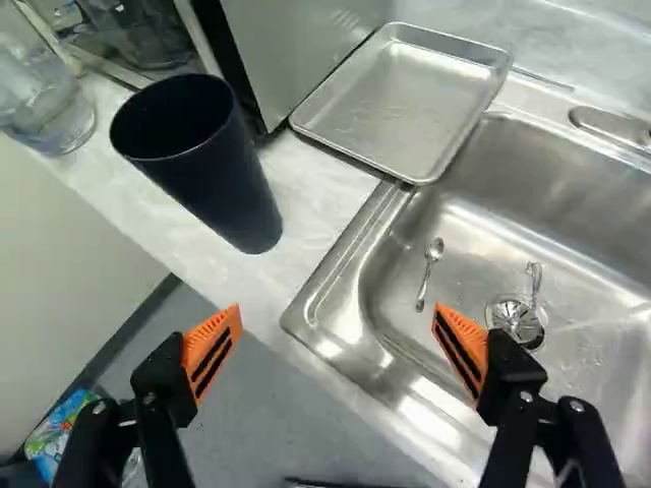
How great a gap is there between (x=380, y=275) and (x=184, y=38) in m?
0.373

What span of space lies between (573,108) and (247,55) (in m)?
0.482

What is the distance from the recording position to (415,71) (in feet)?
1.385

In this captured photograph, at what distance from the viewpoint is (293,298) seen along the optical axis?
28.6cm

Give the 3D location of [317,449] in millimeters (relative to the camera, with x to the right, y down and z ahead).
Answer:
(-72, 771, 952)

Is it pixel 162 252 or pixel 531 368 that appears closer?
pixel 531 368

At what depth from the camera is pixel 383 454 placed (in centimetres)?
93.4

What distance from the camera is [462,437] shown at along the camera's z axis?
226mm

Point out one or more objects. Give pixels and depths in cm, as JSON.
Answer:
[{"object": "sink", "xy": [458, 219], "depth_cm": 52.4}, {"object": "drain", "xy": [517, 318], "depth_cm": 46.2}, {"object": "countertop", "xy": [305, 192], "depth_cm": 33.9}, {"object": "shallow metal tray", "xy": [408, 97], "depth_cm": 39.6}, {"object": "spoon", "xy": [427, 272], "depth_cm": 49.8}]

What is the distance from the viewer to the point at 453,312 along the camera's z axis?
0.514 ft

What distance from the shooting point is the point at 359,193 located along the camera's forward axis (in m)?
0.333

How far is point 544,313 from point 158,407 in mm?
597

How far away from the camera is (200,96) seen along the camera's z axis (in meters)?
0.195

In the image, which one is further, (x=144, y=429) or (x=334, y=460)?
(x=334, y=460)

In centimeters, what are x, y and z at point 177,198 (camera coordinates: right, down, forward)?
(-12.7, -4.5, 19.2)

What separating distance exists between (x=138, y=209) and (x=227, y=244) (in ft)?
0.512

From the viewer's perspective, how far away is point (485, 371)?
11.7 centimetres
